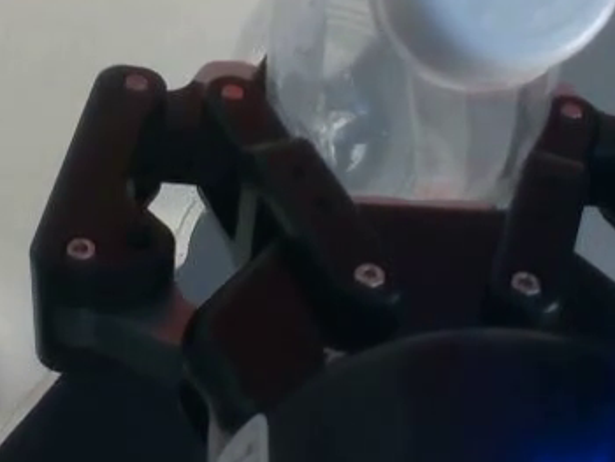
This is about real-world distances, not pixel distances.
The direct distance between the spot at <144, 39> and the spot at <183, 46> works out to 0.03 metres.
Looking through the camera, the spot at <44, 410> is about 0.95 metres away.
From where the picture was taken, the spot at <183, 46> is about 0.60 metres away.
